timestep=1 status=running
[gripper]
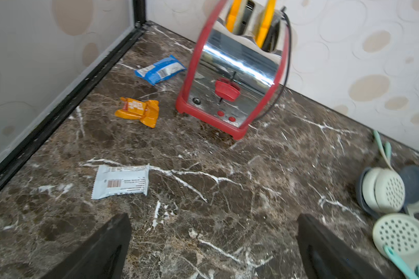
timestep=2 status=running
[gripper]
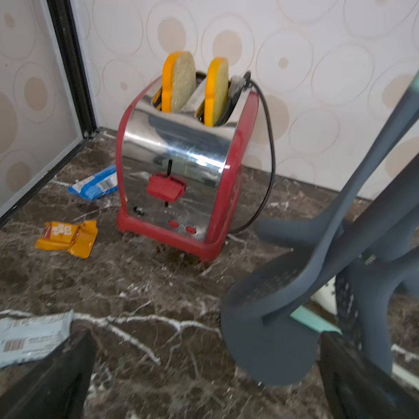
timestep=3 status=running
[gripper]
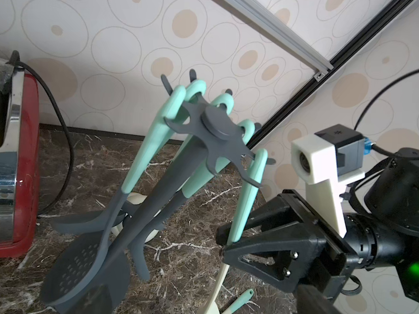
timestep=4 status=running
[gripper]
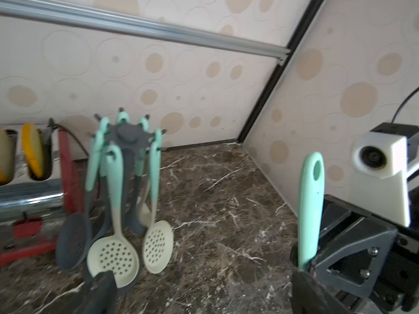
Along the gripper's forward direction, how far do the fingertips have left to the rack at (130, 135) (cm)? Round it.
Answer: about 19 cm
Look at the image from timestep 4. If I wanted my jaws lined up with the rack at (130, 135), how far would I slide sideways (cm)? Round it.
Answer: left 9 cm
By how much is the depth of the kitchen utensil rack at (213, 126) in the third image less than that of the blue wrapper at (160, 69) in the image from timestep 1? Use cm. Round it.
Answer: 27 cm
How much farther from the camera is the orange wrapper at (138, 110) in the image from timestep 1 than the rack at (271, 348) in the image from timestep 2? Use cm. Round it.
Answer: 5 cm
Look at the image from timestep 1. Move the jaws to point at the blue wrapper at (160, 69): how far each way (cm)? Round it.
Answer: left 13 cm, up 0 cm
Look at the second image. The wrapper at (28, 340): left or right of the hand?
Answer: left
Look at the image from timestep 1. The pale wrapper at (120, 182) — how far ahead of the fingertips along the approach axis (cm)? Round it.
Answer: about 16 cm
